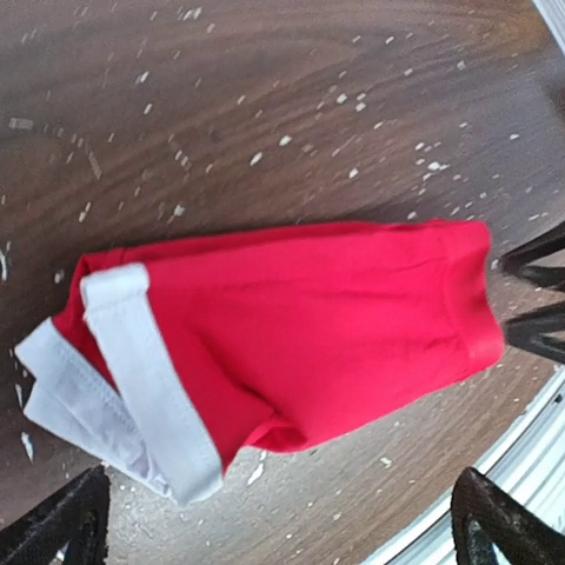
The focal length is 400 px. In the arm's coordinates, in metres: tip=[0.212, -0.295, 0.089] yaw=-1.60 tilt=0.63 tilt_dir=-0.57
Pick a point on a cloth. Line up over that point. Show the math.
Cloth: at (190, 352)
Going straight down, the gripper lands at: (243, 456)
Offset right in the picture ~ -0.017 m
Offset up in the picture ~ 0.036 m
Picture right, in the arm's axes = (cos(yaw), sin(yaw)) = (cos(-1.60), sin(-1.60)) = (-0.029, -1.000)
Picture up, in the arm's axes = (-sin(yaw), cos(yaw)) = (1.000, -0.029)
Move = offset right * picture right + offset up * picture up = -0.017 * (-0.029, -1.000) + 0.036 * (1.000, -0.029) = (0.036, 0.016) m
Target = tip + move = (0.212, -0.295) + (0.036, 0.016) = (0.248, -0.279) m
Length of the move = sqrt(0.036**2 + 0.016**2) = 0.039 m
Lined up before the move (within 0.02 m)? 0.039 >= 0.02, so no
